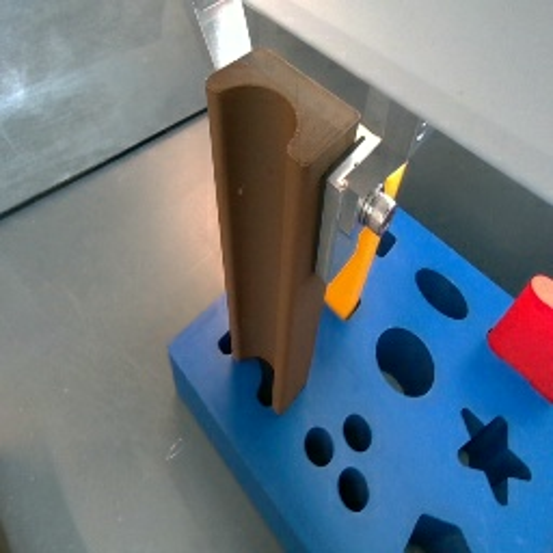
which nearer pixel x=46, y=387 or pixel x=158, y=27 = pixel x=46, y=387
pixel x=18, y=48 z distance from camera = 35.0 cm
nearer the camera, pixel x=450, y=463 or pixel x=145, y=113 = pixel x=450, y=463
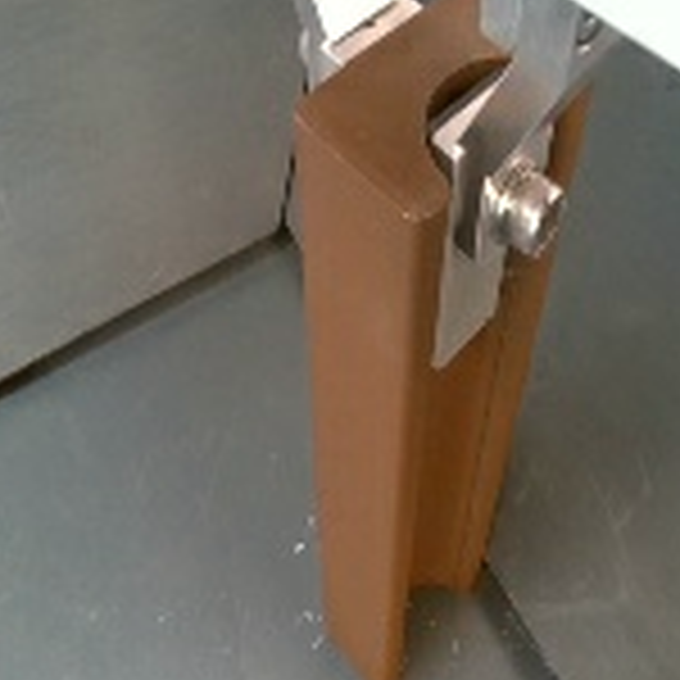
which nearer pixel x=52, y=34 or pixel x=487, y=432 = pixel x=487, y=432
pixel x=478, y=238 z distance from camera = 12.7 cm
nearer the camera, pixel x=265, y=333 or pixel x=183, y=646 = pixel x=183, y=646
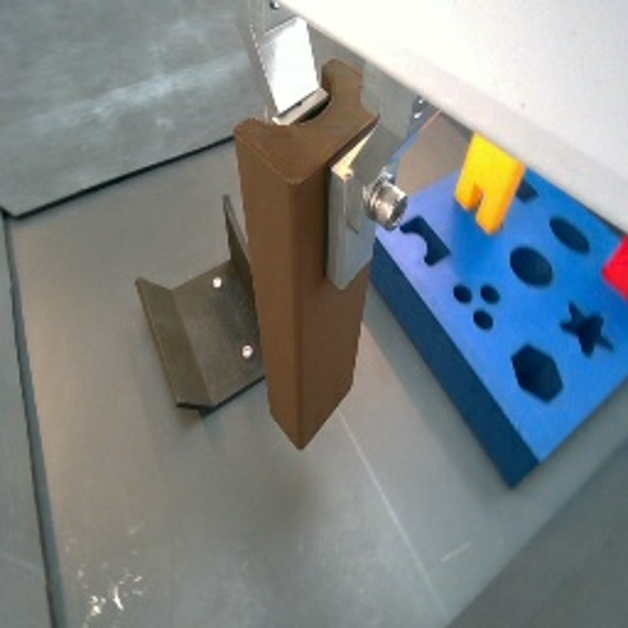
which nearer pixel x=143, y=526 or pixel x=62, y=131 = pixel x=143, y=526
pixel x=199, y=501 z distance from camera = 31.6 cm
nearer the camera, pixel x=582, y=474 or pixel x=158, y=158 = pixel x=582, y=474
